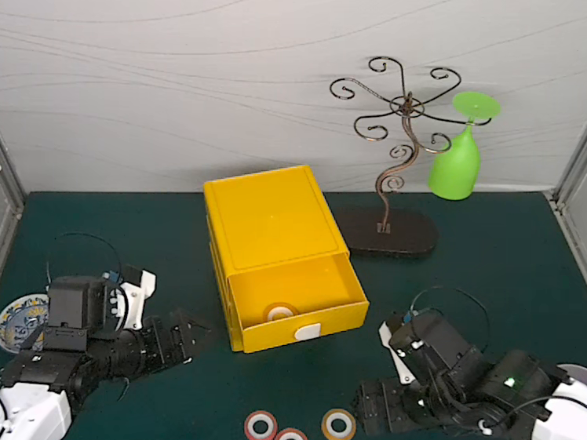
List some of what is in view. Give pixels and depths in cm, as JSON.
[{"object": "yellow plastic drawer cabinet", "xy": [282, 263], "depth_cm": 82.5}, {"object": "green plastic wine glass", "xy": [452, 171], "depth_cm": 97.3}, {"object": "bronze scroll metal stand", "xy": [385, 226], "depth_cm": 116.2}]
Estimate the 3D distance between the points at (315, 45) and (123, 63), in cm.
34.2
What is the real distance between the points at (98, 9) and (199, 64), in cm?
18.7
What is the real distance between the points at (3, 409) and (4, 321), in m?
0.501
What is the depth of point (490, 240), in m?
1.158
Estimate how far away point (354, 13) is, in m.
0.961
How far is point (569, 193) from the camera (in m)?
1.246
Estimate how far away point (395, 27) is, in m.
0.980
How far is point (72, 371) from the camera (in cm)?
58.1
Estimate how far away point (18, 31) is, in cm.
97.7
